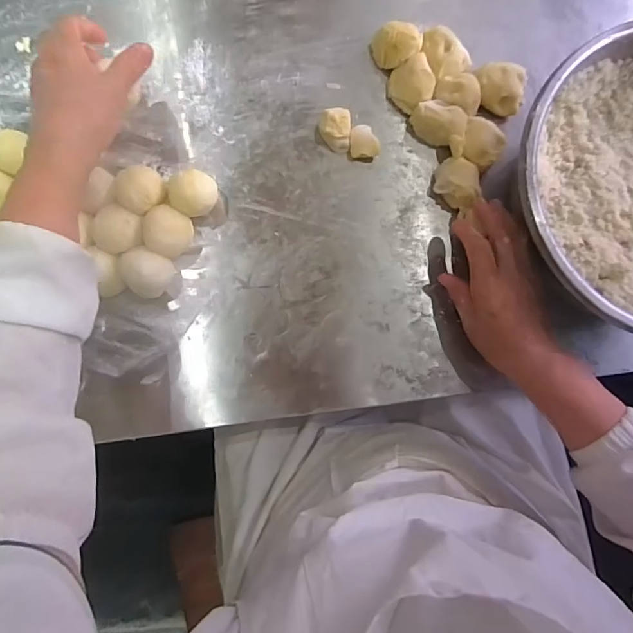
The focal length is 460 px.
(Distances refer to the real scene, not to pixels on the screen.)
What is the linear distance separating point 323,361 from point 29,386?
0.271 m

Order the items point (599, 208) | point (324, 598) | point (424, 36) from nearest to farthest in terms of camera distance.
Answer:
point (324, 598), point (599, 208), point (424, 36)

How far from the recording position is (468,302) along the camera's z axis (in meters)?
0.439

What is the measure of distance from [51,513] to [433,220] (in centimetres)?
42.5

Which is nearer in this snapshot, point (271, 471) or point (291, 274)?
point (291, 274)

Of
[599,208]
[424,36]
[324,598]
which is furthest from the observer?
[424,36]

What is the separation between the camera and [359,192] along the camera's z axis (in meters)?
0.498

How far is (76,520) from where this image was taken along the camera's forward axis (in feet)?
0.984

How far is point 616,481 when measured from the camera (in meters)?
0.367

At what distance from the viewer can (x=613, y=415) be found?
383mm

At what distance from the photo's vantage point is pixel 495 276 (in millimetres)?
418

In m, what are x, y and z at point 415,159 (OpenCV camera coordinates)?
(0.109, -0.174, 0.506)

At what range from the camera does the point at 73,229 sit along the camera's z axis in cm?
35.8

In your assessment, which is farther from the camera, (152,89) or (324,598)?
(152,89)

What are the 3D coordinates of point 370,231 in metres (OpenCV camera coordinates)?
(0.059, -0.092, 0.495)

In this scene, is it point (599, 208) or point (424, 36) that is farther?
point (424, 36)

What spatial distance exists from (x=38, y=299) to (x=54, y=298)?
10mm

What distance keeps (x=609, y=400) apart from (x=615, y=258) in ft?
0.411

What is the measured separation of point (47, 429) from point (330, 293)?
285mm

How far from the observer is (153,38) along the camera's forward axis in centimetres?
50.1

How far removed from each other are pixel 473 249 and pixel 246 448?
13.82 inches

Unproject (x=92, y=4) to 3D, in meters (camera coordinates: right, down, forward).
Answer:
(-0.244, -0.340, 0.498)

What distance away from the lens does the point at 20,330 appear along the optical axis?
0.969ft
